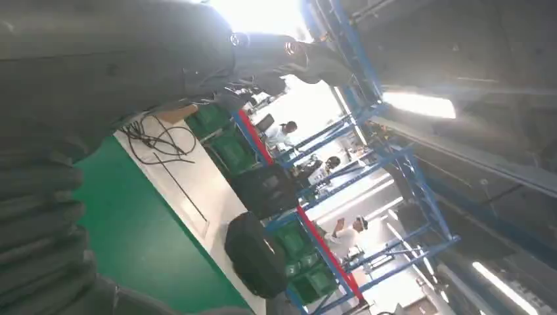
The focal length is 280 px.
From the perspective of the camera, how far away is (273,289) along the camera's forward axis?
0.87 m

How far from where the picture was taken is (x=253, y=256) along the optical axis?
0.86 meters

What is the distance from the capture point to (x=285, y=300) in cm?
258.5

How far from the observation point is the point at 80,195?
1.544 ft
